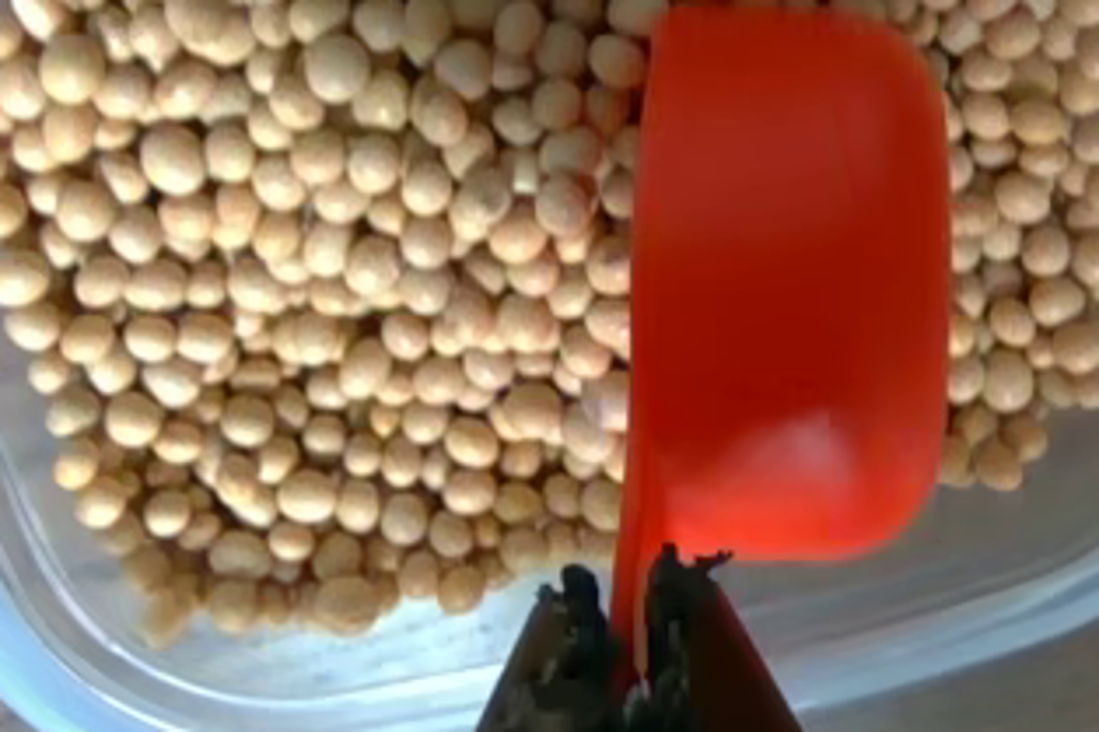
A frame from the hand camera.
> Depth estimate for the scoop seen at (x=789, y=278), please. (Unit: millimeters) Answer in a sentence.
That's 105 mm.
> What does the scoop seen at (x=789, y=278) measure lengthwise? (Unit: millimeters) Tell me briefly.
55 mm, roughly.
